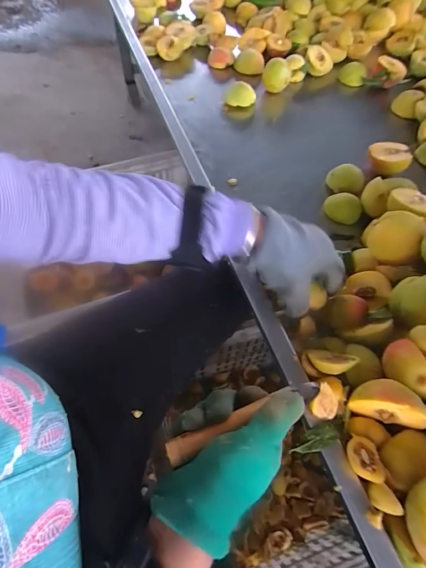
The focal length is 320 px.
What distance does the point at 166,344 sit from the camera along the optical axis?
0.425 metres

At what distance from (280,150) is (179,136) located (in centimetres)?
18.4

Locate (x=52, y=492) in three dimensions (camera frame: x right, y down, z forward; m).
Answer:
(-0.105, 0.136, 0.211)

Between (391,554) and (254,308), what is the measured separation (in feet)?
0.796

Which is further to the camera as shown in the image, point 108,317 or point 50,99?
point 50,99

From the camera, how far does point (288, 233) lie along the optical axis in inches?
12.94

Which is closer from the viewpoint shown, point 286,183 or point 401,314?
point 401,314

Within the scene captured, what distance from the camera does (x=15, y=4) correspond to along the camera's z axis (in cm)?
177.3

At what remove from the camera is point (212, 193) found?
0.306 metres

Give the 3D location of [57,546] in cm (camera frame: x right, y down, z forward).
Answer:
(-9.7, 16.3, 20.1)

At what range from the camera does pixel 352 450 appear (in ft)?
0.946

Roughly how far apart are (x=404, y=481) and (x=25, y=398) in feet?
1.038

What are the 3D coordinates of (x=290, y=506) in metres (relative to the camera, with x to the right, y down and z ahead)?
(0.143, 0.410, 0.596)

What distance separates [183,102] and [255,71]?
193 mm

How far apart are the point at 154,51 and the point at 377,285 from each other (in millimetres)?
722

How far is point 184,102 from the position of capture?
2.189 ft

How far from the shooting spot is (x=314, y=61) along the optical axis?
72.4 cm

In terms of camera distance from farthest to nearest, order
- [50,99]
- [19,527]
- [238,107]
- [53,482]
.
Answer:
[50,99] → [238,107] → [53,482] → [19,527]

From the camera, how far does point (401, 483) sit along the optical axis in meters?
0.284

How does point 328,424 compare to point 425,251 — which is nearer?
point 328,424

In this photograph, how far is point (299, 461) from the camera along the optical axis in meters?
0.653

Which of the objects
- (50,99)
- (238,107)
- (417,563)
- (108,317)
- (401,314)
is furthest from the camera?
(50,99)

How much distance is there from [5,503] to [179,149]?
51.1 cm
